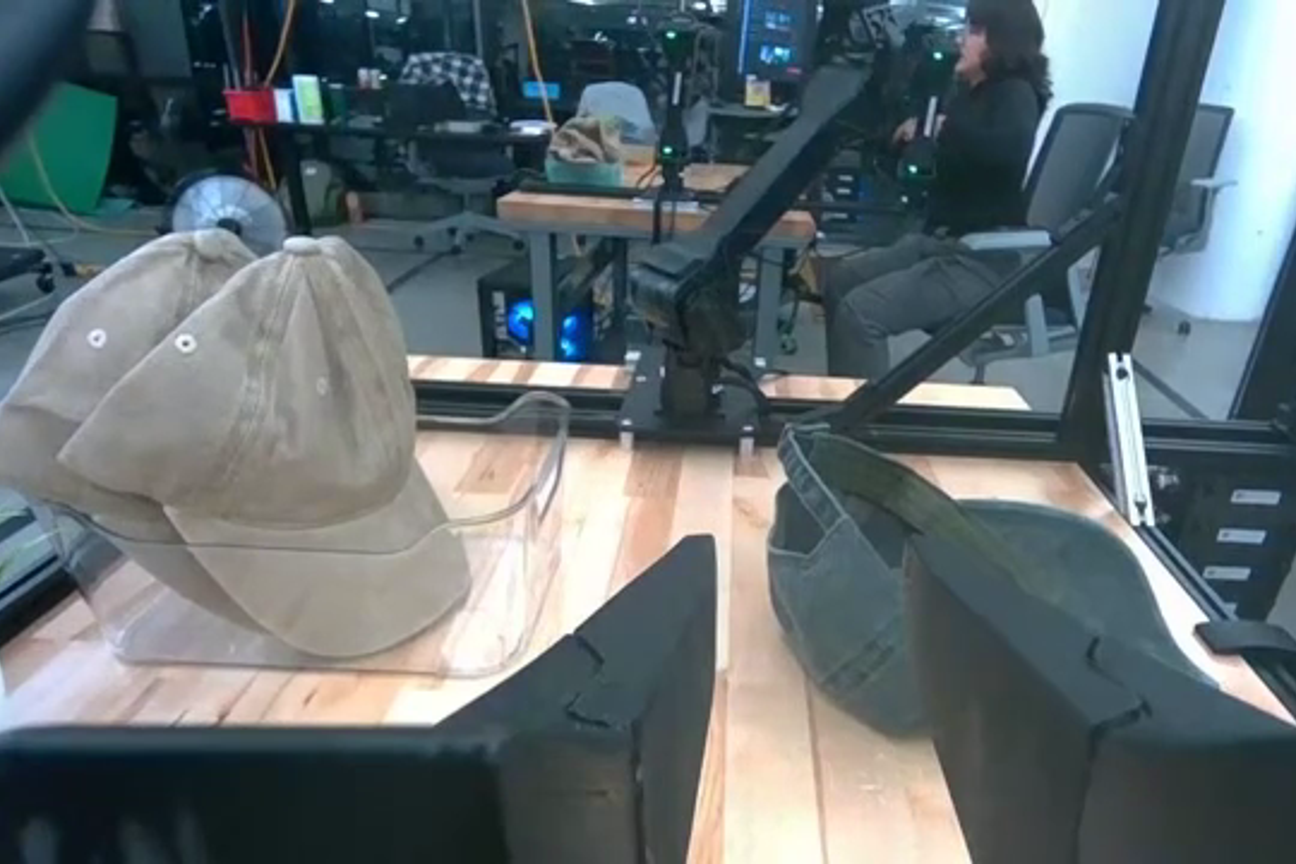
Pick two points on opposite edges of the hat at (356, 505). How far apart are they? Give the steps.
Real span ≈ 18.9 cm
Opposite edges: (178, 326), (454, 603)
Span in the image = √((454 − 178)² + (603 − 326)²) = 391 px
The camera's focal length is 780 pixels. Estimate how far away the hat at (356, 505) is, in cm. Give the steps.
Depth = focal length × real span / span in the image = 780 × 18.9 / 391 = 37.7 cm
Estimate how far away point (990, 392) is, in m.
0.861
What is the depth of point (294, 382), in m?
0.382
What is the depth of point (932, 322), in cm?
230.3
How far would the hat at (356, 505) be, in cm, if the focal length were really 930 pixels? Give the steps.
Depth = focal length × real span / span in the image = 930 × 18.9 / 391 = 45.0 cm
